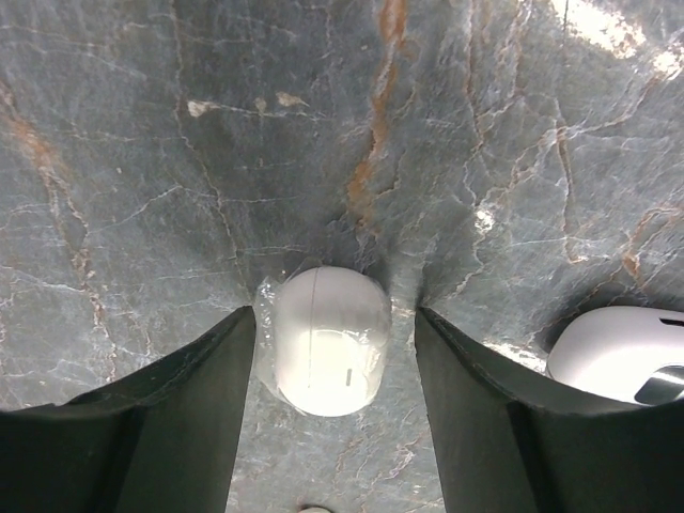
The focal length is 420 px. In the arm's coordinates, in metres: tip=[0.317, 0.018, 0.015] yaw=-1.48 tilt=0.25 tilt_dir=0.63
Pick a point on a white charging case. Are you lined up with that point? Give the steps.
White charging case: at (327, 353)
Where the gripper would land: (334, 315)
Offset right in the image: about 0.001 m
Offset up in the image: about 0.004 m
Image right, in the arm's axes = (cos(yaw), sin(yaw)) = (cos(-1.48), sin(-1.48)) = (0.091, -0.996)
Image up, in the arm's axes = (-sin(yaw), cos(yaw)) = (0.996, 0.091)
Move = offset right * image right + offset up * image up = 0.001 * (0.091, -0.996) + 0.004 * (0.996, 0.091) = (0.004, -0.001) m
Goal = tip + move = (0.317, 0.018) + (0.004, -0.001) = (0.321, 0.017) m
Length of the move = sqrt(0.004^2 + (-0.001)^2) = 0.004 m
Lined up (within 0.02 m)? 0.004 < 0.02, so yes
